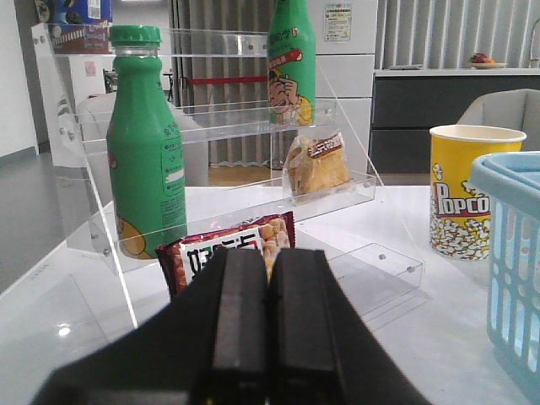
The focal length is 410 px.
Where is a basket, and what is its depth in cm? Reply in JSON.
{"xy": [507, 176], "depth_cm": 33.0}
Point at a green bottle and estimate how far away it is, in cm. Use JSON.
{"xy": [143, 135], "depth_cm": 35.2}
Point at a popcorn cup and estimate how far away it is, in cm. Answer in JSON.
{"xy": [460, 208], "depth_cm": 56.7}
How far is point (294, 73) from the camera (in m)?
0.529
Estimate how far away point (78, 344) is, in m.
0.426
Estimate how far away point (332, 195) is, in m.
0.512
